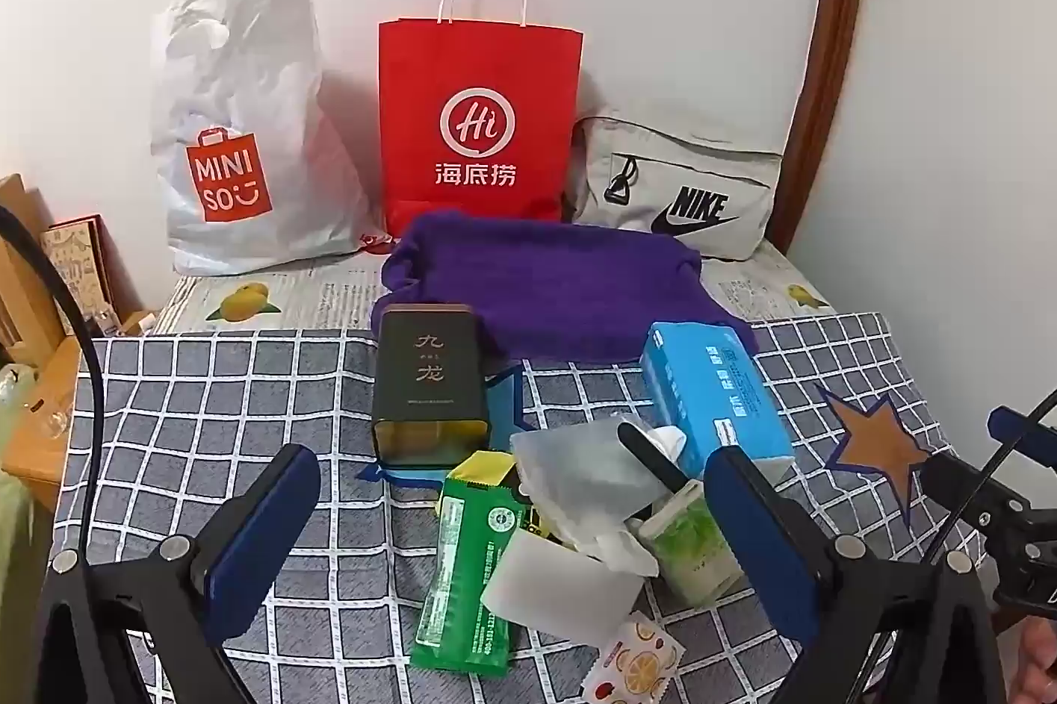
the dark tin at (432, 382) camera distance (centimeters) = 31.3
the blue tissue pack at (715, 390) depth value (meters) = 0.337
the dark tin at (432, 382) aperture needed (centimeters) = 7.8
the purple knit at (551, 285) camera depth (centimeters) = 52.2
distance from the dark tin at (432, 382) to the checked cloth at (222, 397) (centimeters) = 20.0
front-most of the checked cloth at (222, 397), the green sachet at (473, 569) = green sachet
